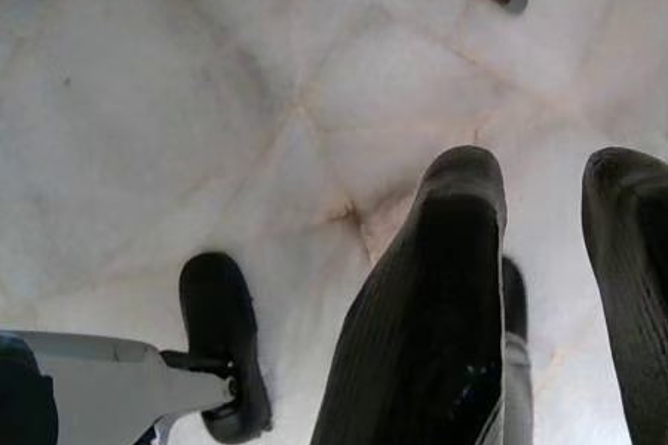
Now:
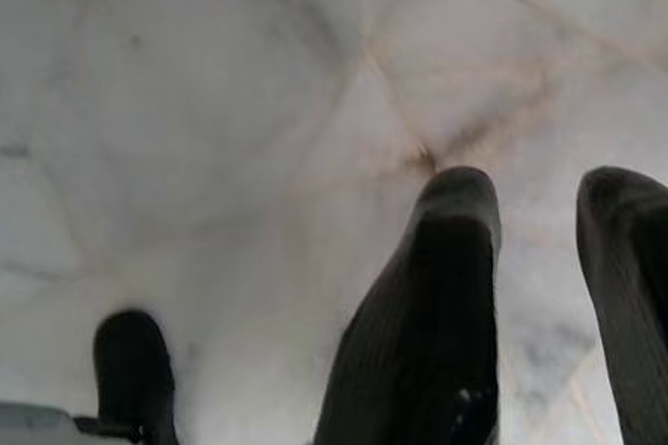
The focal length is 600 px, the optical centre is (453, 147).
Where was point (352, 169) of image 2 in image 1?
[275, 224]
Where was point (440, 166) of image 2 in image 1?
[365, 224]
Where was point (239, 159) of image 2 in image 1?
[162, 209]
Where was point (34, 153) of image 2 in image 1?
out of view
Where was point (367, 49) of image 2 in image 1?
[297, 100]
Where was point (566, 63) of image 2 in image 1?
[499, 121]
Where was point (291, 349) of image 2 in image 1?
hidden
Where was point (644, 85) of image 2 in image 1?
[579, 146]
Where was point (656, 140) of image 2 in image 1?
hidden
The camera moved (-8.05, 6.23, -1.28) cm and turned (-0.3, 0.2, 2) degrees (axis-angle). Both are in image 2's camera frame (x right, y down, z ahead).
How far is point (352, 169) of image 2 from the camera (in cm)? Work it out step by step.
In image 1: (275, 224)
Lens distortion: small
Without the rotation = (275, 224) rotated by (0.3, -0.2, -2) degrees = (276, 227)
Parallax in x = 276 - 352 = -76 px
Pixels from centre = 276 - 453 = -177 px
Depth = (focal length * move right - pixels from centre * move ahead) / parallax = (600 * (-8.05) - (-177) * (-1.28)) / (-76) = (-4830 - 226.56) / (-76) = -5056.56 / (-76) = 66.5 cm
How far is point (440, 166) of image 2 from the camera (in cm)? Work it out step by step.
In image 1: (365, 224)
Lens distortion: small
Without the rotation = (365, 224) rotated by (0.3, -0.2, -2) degrees = (366, 224)
Parallax in x = 366 - 440 = -74 px
Pixels from centre = 366 - 453 = -87 px
Depth = (focal length * move right - pixels from centre * move ahead) / parallax = (600 * (-8.05) - (-87) * (-1.28)) / (-74) = (-4830 - 111.36) / (-74) = -4941.36 / (-74) = 66.8 cm
